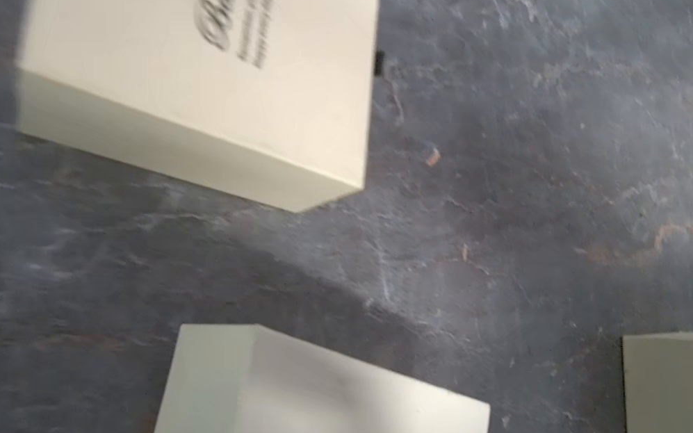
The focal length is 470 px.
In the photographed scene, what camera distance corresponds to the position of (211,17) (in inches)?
4.22

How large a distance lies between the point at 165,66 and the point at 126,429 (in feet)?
0.276

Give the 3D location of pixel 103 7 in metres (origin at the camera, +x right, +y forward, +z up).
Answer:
(-0.048, 0.093, 0.037)

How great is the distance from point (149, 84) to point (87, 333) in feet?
0.199

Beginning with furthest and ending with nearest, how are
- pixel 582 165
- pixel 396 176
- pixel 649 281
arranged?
pixel 649 281, pixel 582 165, pixel 396 176

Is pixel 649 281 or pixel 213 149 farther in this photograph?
pixel 649 281

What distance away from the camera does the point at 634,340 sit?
0.265 m

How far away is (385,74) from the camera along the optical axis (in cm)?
18.9

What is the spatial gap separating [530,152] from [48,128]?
0.207 meters

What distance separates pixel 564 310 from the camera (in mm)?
240

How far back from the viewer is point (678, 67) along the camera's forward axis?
0.365 m

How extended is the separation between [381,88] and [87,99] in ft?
0.384

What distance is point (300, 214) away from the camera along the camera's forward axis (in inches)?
6.12

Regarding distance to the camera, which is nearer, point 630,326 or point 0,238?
point 0,238

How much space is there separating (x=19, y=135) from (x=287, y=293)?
82mm

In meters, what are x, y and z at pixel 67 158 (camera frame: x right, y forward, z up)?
(-0.071, 0.116, 0.013)

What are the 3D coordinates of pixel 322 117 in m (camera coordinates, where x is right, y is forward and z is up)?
(-0.006, 0.122, 0.023)

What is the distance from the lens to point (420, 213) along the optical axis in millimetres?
189

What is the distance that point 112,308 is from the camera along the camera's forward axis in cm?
11.6

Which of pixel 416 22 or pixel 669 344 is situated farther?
pixel 669 344

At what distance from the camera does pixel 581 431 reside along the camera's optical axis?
0.235 meters

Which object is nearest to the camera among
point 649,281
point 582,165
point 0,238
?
point 0,238
